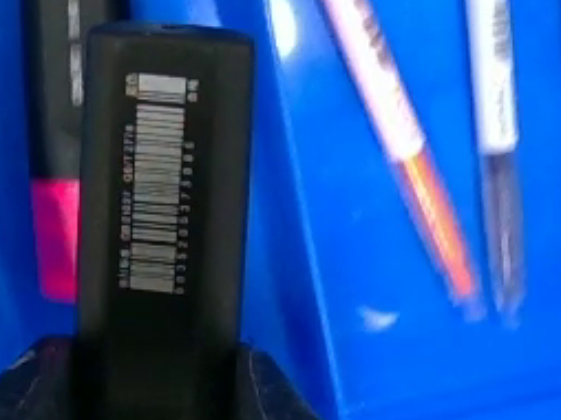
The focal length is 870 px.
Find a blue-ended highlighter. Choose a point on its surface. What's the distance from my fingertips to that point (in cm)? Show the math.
Where the fingertips would meet: at (152, 364), depth ≈ 14.9 cm
Blue-ended highlighter: at (166, 158), depth ≈ 11.9 cm
Forward = object depth - fingertip depth = 11.9 - 14.9 = -3.0 cm
Right of the fingertips ≈ 0.3 cm
Down from the fingertips ≈ -3.2 cm
Straight-line distance = √(forward² + right² + down²) = √((-3.0)² + 0.3² + (-3.2)²) = 4.4 cm
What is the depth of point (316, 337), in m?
0.207
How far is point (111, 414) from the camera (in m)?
0.130
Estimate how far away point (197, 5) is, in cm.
21.4
